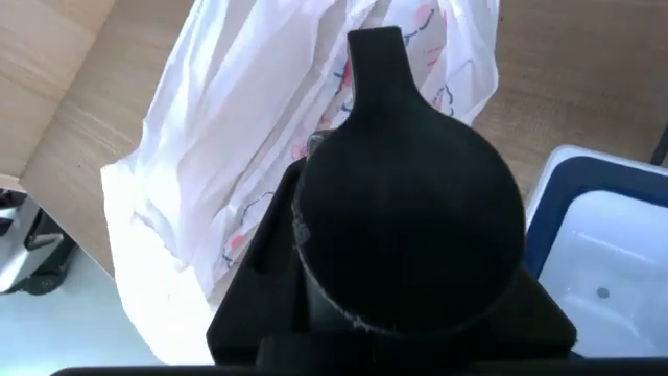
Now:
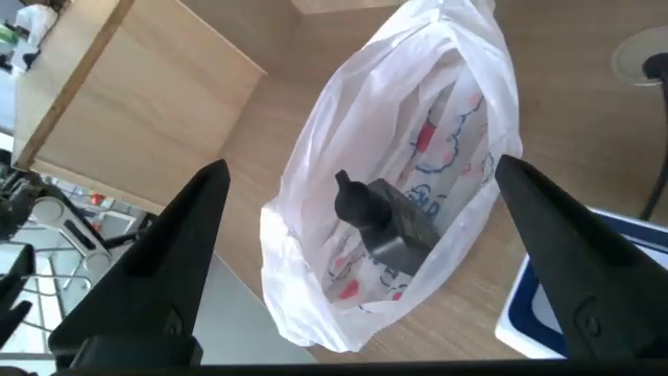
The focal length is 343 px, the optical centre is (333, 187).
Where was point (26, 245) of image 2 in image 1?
out of view
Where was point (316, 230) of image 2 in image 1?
[203, 197]
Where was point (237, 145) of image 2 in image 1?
[93, 79]
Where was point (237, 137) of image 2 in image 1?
[93, 68]
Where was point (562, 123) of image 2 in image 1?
[534, 47]
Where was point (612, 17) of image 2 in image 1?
out of view
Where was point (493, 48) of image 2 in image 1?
out of view
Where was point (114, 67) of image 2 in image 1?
out of view
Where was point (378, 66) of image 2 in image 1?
out of view
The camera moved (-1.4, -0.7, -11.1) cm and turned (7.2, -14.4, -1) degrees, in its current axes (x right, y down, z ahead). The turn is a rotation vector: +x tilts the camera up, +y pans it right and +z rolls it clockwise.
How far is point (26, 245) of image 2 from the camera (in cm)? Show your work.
In image 1: out of view, so can't triangulate
Depth: about 261.2 cm
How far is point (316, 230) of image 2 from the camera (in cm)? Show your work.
In image 1: (203, 197)
Lens distortion: small
Without the rotation = (203, 197) rotated by (-7.2, 14.4, 1) degrees = (294, 237)
Disparity in x = 294 - 316 = -22 px
Pixels from centre = 294 - 333 = -39 px
Depth = (focal length * move right - pixels from centre * move ahead) / disparity = (343 * (-1.4) - (-39) * (-11.1)) / (-22) = (-480.2 - 432.9) / (-22) = -913.1 / (-22) = 41.5 cm
